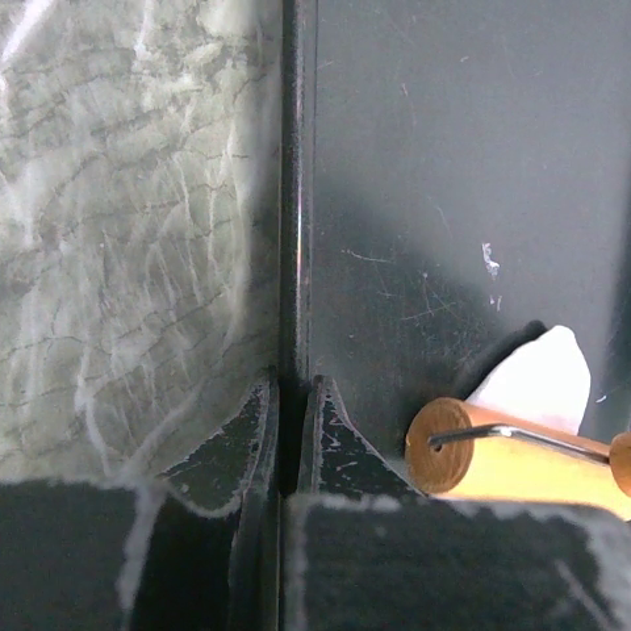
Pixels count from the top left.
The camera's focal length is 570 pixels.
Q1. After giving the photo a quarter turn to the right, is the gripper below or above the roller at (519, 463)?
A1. above

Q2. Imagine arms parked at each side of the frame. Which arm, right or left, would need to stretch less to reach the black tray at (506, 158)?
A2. right

